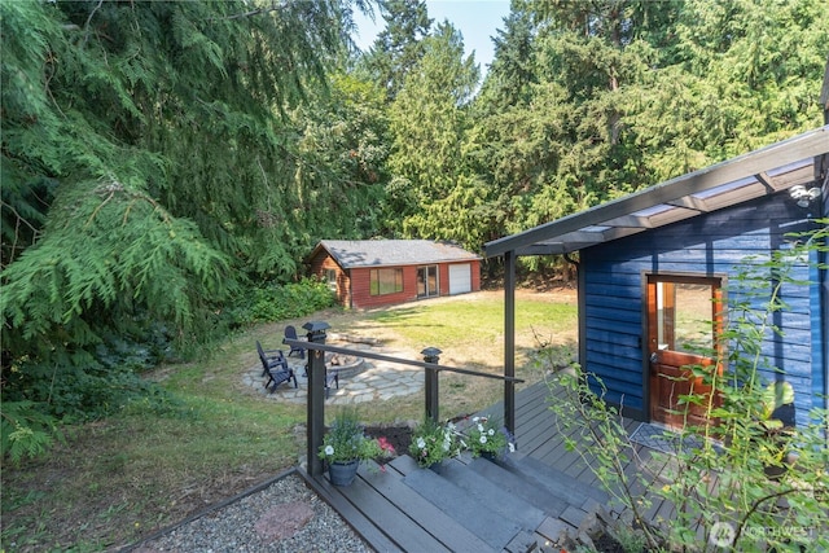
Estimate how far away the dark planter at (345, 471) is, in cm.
294.7
